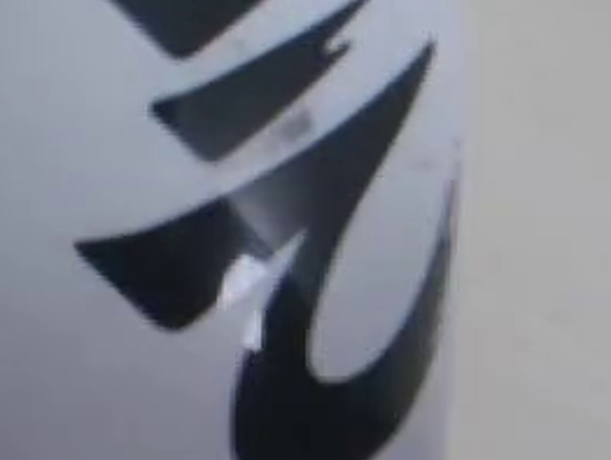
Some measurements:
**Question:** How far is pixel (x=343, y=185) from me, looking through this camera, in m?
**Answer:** About 0.090 m from the camera.

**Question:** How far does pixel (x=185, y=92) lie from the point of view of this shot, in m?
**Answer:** Its depth is about 0.085 m.

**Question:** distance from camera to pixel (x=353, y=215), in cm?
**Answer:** 9.0 cm.

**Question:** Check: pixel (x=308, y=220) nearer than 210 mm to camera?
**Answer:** yes

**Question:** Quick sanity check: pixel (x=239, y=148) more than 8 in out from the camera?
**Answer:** no

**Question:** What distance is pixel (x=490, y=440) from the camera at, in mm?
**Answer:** Roughly 161 mm from the viewpoint.

